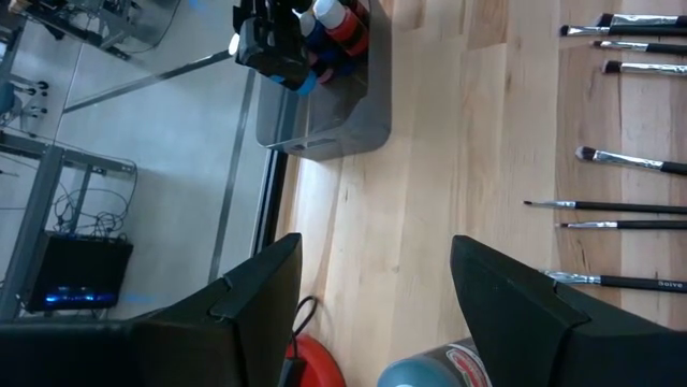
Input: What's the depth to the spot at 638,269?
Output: 246 mm
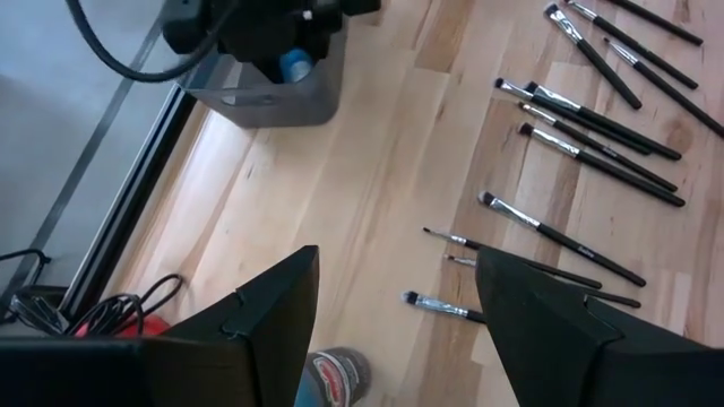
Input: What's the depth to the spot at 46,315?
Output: 354 mm
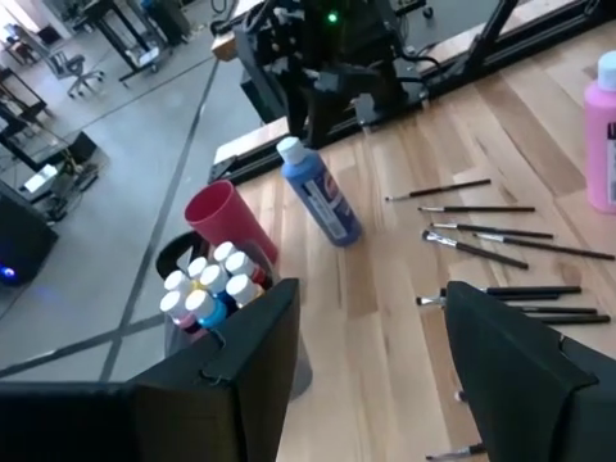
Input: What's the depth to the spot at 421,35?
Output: 2797 mm
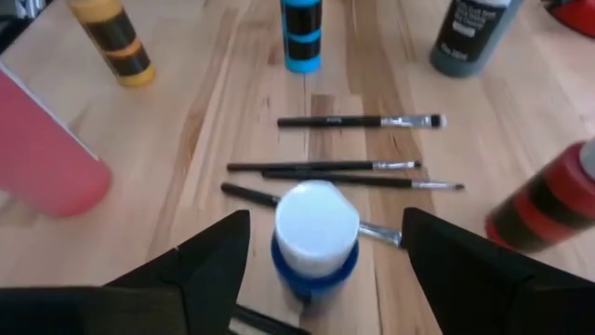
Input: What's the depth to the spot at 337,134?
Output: 240 mm
